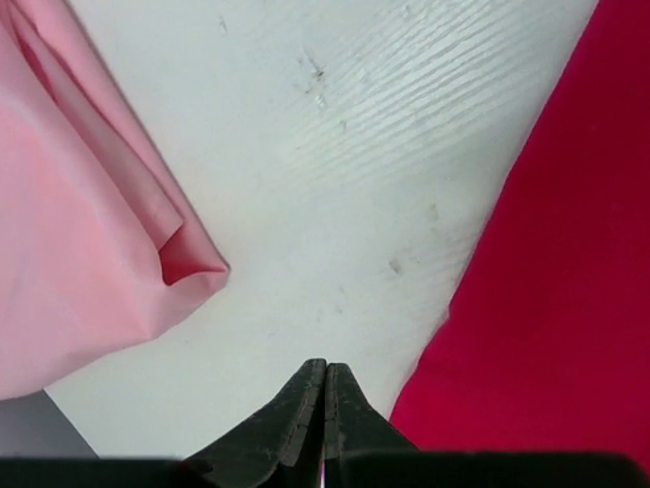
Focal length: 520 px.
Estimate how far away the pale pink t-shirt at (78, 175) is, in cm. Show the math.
Actual size ≈ 18.1 cm
Edge pixels: (78, 25), (78, 367)
Apparent size = 367 - 25 = 342 px
Depth = focal length * actual size / apparent size = 520 * 18.1 / 342 = 27.5 cm
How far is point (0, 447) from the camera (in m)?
0.38
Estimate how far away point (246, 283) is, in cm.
26.0
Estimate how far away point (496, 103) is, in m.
0.19
